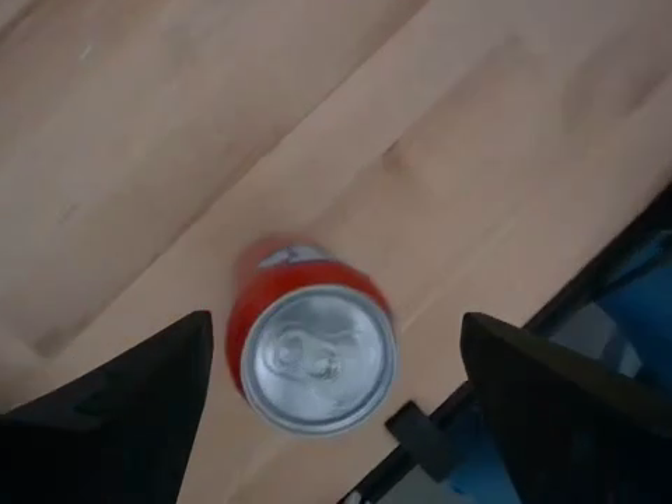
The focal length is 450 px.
<question>Figure out whether the orange can seen at (314, 353) or pixel (490, 156) is nearer the camera.
A. pixel (490, 156)
B. the orange can seen at (314, 353)</question>
<answer>B</answer>
<question>How far is pixel (490, 156) away from the orange can seen at (314, 353)?
A. 0.124 metres
B. 0.199 metres</question>
<answer>B</answer>
<question>What's the depth of pixel (661, 296) in this frame?
A. 0.630 metres
B. 0.334 metres</question>
<answer>B</answer>
<question>From the camera's point of view, is pixel (293, 206) more than 0.1 metres away?
A. Yes
B. No</question>
<answer>A</answer>
<question>How far into the scene is pixel (296, 422), counting from the camera?
A. 0.159 metres
B. 0.090 metres
C. 0.051 metres</question>
<answer>A</answer>
